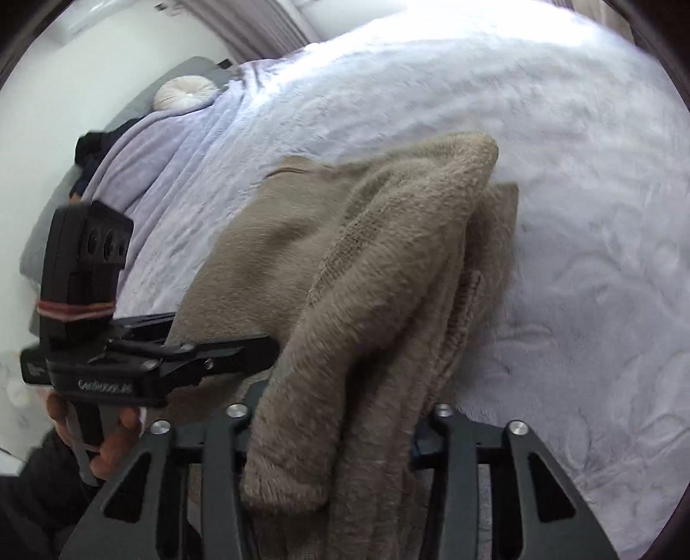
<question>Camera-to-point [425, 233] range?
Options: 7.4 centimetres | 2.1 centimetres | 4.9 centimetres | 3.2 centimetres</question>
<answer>7.4 centimetres</answer>
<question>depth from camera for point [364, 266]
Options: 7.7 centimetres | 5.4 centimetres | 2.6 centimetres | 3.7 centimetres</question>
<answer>7.7 centimetres</answer>
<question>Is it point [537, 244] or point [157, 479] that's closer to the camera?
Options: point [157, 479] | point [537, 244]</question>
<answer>point [157, 479]</answer>
